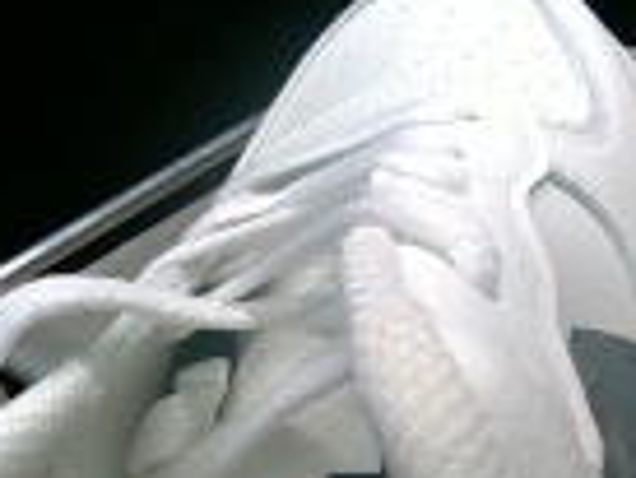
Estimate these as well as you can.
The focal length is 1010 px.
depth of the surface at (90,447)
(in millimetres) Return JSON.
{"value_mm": 129}
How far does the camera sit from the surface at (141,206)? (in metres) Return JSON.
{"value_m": 0.416}
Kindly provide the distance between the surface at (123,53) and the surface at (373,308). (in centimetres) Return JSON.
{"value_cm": 127.8}
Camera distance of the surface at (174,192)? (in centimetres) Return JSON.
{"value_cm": 42.2}
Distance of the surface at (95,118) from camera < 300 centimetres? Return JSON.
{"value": true}
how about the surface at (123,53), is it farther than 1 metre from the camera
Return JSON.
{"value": true}
